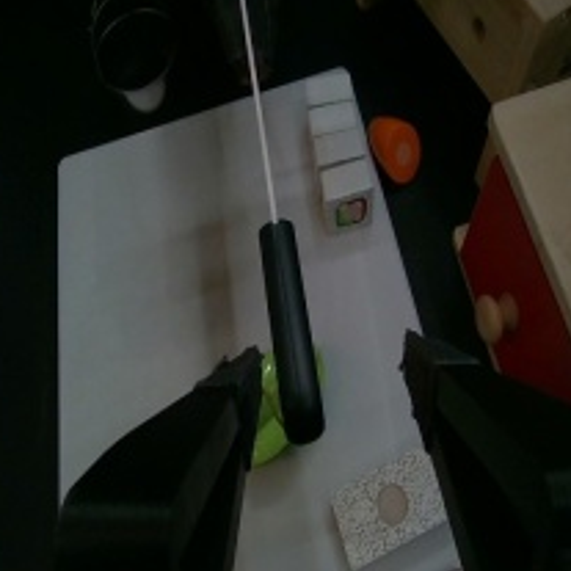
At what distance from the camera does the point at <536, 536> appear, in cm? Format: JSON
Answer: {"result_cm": 7.1}
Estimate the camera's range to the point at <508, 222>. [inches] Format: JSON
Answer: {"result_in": 9.5}
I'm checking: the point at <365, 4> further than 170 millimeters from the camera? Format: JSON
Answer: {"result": true}
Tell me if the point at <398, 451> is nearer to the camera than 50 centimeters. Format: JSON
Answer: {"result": true}
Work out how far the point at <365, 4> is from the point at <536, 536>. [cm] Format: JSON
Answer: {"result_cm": 42.3}
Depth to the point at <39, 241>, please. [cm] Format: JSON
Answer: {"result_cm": 38.9}
